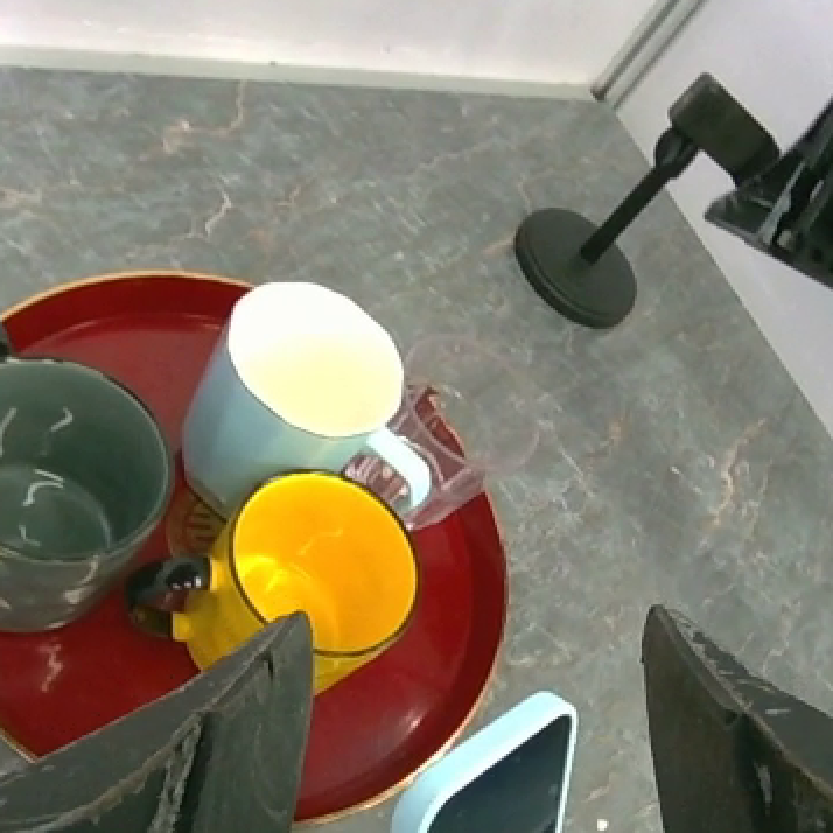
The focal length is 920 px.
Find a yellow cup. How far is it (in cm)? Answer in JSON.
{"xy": [316, 547], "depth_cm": 44.0}
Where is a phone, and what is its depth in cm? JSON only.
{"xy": [477, 827], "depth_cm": 27.2}
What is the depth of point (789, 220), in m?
0.552
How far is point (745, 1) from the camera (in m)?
0.837
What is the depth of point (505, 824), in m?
0.286
